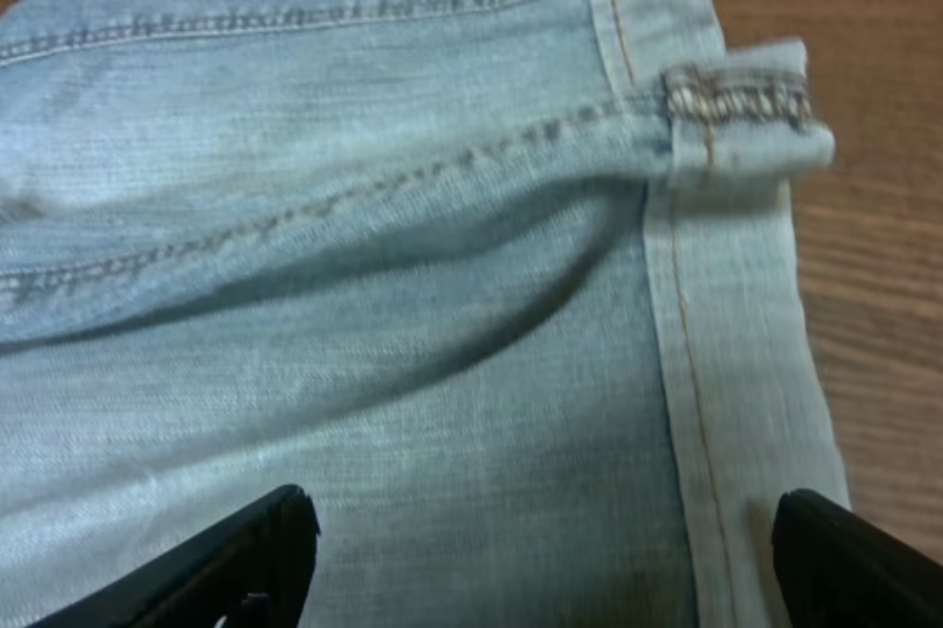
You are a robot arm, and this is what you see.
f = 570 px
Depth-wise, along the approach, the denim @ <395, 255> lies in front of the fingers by 80 mm.
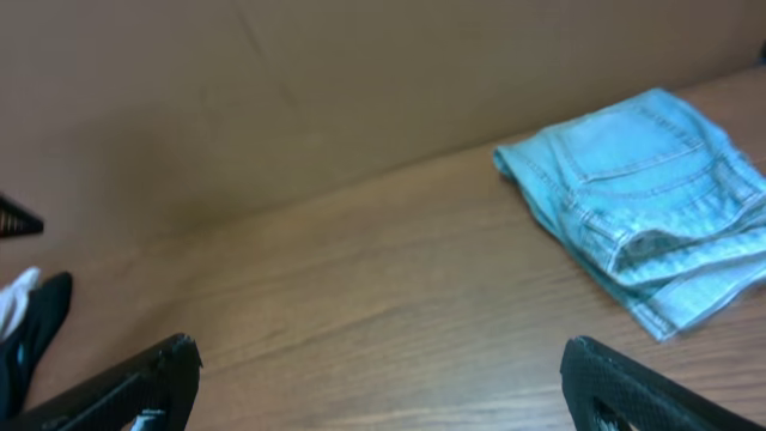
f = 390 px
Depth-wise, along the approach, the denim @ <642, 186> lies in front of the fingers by 323 mm.
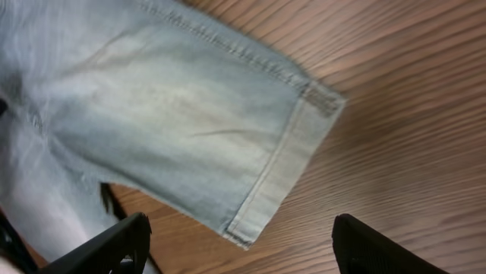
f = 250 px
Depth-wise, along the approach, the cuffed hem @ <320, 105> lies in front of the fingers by 143 mm.
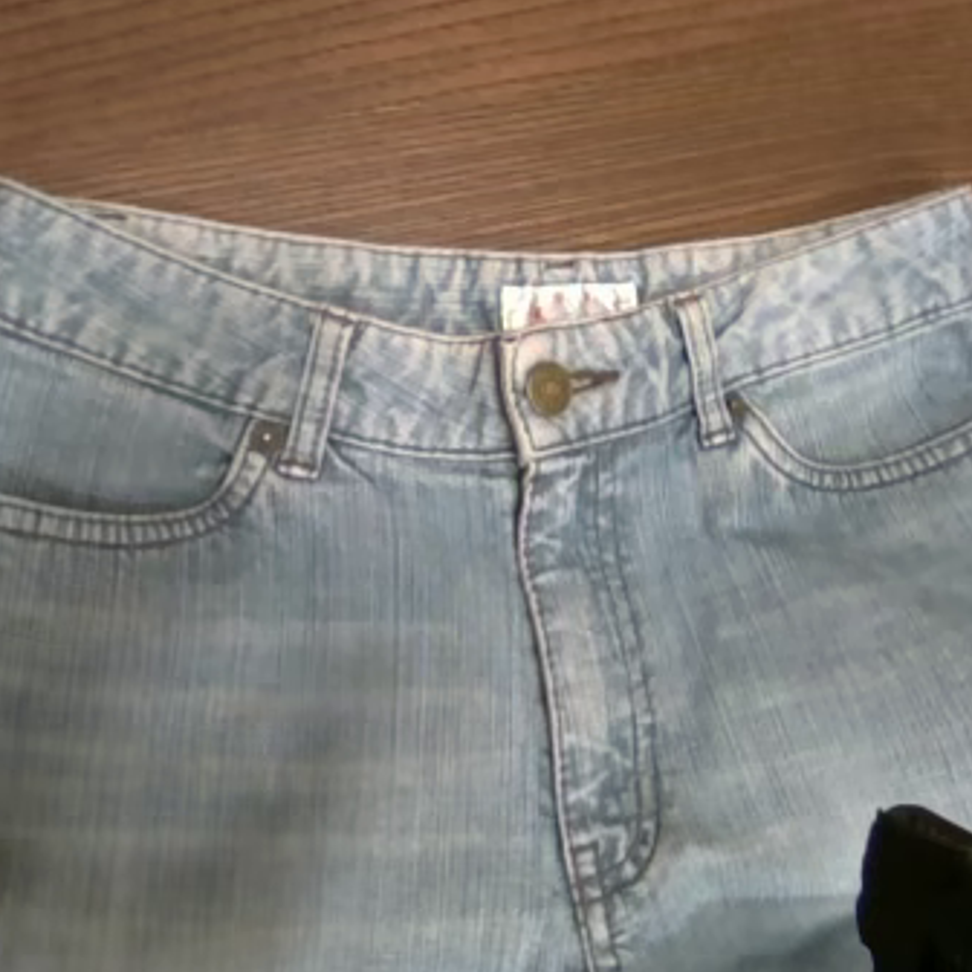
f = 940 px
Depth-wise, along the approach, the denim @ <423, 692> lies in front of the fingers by 175 mm.
